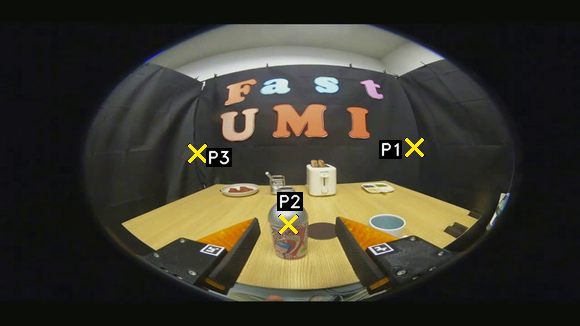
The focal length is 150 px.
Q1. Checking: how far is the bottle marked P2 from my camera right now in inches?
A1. Seen from the camera, the bottle marked P2 lies at a depth of 8 inches.

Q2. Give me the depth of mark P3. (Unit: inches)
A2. From the viewpoint of this photo, mark P3 is 36 inches away.

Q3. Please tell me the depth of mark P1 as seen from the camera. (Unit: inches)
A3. Along the camera's viewing axis, mark P1 is 33 inches out.

